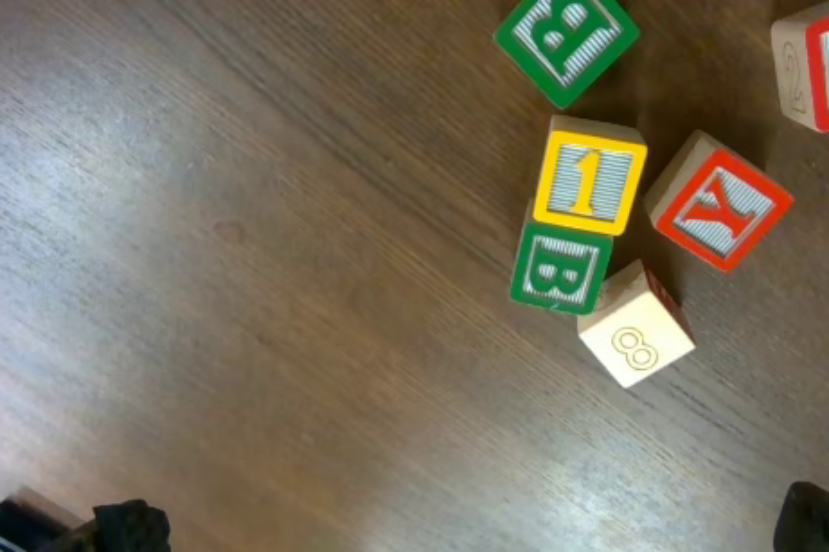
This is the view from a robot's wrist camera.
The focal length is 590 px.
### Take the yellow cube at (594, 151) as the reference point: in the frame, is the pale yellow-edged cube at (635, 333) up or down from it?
down

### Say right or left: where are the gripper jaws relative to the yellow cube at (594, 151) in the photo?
left

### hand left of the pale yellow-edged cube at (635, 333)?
yep

